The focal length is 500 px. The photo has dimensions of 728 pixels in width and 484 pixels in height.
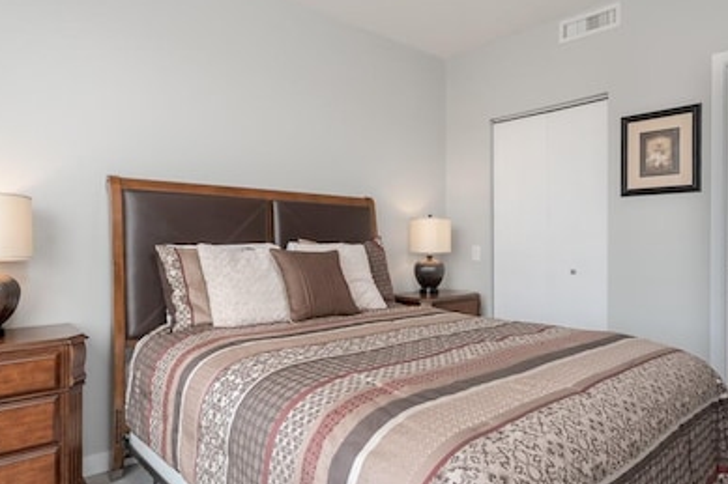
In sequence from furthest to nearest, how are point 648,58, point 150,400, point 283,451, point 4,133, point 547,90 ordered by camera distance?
point 547,90, point 648,58, point 4,133, point 150,400, point 283,451

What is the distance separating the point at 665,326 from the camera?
2.91 metres

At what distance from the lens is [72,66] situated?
265 centimetres

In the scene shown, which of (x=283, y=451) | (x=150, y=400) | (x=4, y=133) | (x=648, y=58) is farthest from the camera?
(x=648, y=58)

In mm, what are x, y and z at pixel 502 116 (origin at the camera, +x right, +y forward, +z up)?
(1126, 3907, 1000)

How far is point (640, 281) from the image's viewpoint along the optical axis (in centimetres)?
304

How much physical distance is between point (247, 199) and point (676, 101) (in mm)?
2664

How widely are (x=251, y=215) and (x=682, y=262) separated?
2620 mm

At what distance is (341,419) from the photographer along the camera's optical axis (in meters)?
1.18

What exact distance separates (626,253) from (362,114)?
6.99ft

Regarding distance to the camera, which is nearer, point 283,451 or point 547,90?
point 283,451

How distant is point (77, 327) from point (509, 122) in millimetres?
3236

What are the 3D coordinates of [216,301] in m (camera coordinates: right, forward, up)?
(-0.69, 2.43, -0.29)

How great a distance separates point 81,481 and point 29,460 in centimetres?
25

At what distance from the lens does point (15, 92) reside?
2510 mm

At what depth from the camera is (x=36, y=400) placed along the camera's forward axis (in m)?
2.09

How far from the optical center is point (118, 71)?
2.78 m

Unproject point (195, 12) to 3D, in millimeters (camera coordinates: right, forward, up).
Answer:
(-965, 3029, 1341)

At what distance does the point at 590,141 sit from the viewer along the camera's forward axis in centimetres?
338

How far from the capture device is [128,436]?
8.32 ft

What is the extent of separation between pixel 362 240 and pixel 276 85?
1192mm

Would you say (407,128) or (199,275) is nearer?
(199,275)
